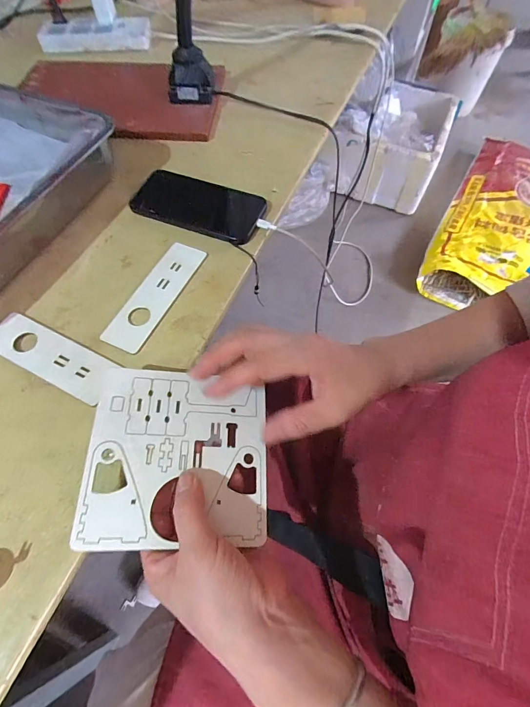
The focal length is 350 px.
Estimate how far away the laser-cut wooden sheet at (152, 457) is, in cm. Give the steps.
Opposite edges: (85, 459), (266, 459)
True size ≈ 15.1 cm
Size in pixels = 266 - 85 = 181 px
Distance from the camera = focal length · true size / size in pixels = 350 · 15.1 / 181 = 29.2 cm
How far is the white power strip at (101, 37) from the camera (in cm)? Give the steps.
Opposite edges: (37, 37), (150, 32)
True size ≈ 21.0 cm
Size in pixels = √((150 - 37)² + (37 - 32)²) = 113 px
Distance from the camera = focal length · true size / size in pixels = 350 · 21.0 / 113 = 65.0 cm
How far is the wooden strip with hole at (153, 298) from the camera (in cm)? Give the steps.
Opposite edges: (191, 247), (116, 347)
True size ≈ 13.7 cm
Size in pixels = √((191 - 116)² + (347 - 247)²) = 125 px
Distance from the camera = focal length · true size / size in pixels = 350 · 13.7 / 125 = 38.4 cm
